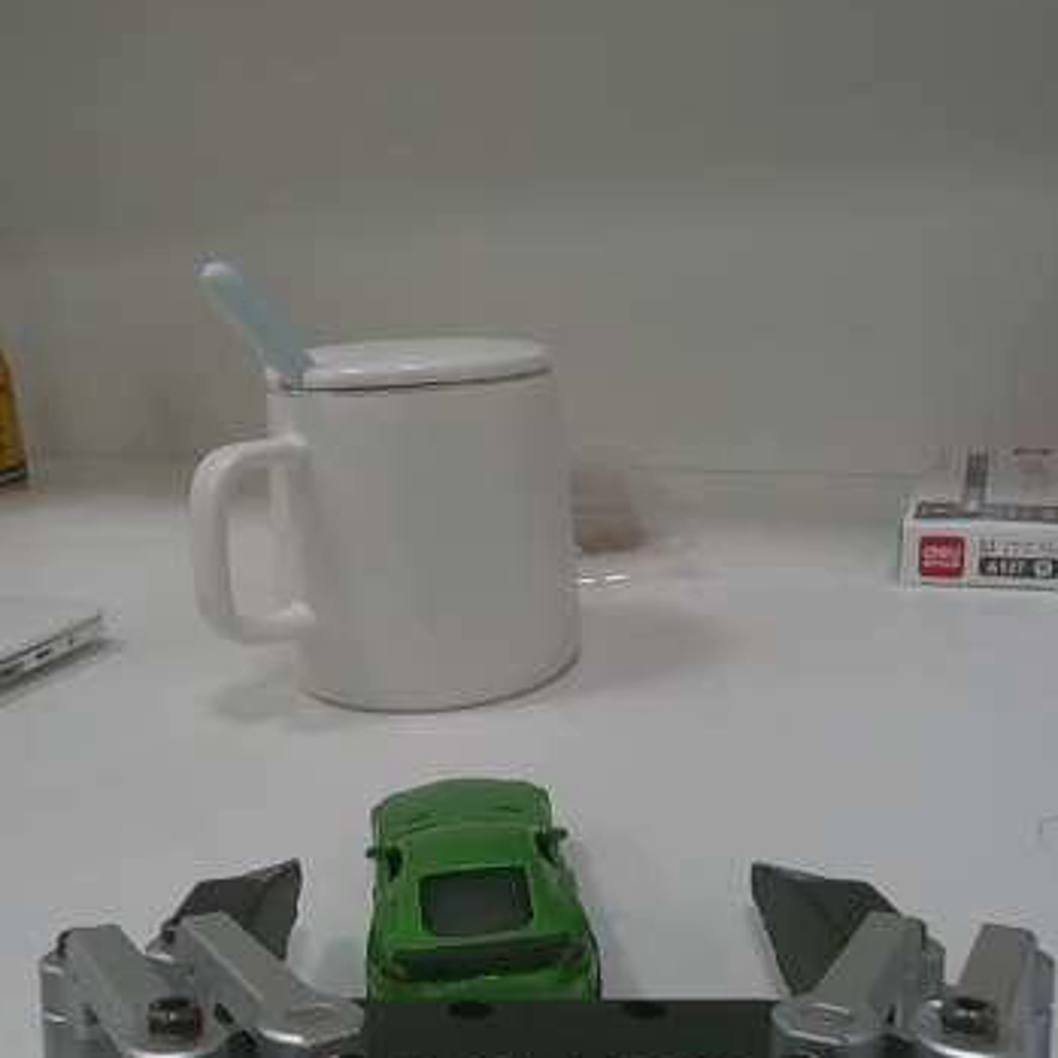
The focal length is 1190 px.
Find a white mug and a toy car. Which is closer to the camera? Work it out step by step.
White mug: at (419, 501), depth ≈ 31.7 cm
Toy car: at (474, 904), depth ≈ 20.0 cm
Depths: 20.0 < 31.7
Closer to the camera: toy car
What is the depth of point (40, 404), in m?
0.828
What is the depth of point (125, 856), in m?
0.269
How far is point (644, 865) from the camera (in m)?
0.249
